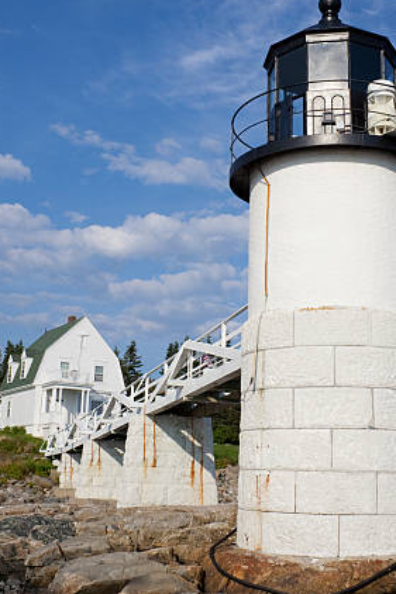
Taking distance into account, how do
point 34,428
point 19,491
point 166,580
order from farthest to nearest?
point 34,428, point 19,491, point 166,580

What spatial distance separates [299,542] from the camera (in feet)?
30.7

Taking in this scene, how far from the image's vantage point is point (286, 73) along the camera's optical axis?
1146cm

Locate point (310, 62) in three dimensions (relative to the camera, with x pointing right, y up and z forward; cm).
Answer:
(181, 377, 1109)

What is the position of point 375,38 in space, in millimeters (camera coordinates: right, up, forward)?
(2915, 4244, 11299)

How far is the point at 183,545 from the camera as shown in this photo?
1137 cm

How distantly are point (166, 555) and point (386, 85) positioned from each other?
823 centimetres

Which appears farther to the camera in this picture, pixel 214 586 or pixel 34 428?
pixel 34 428

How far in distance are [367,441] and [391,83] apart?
5507mm

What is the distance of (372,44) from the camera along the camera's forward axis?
11270 mm

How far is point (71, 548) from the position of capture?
40.8ft

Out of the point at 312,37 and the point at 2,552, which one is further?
the point at 2,552

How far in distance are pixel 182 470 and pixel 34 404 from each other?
3013cm

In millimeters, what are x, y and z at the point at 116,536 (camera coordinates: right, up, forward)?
(-1538, -4529, 13162)

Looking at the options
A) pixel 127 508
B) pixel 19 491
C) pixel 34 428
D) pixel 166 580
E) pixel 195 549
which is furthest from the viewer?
pixel 34 428

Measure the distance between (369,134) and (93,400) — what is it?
41226 millimetres

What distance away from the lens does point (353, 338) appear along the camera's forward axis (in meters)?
9.67

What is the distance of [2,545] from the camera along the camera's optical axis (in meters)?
13.6

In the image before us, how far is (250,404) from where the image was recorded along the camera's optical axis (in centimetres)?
1040

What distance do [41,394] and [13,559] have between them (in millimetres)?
35217

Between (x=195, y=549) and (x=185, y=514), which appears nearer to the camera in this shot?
(x=195, y=549)

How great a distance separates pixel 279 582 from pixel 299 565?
13.4 inches

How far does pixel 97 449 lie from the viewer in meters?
28.0
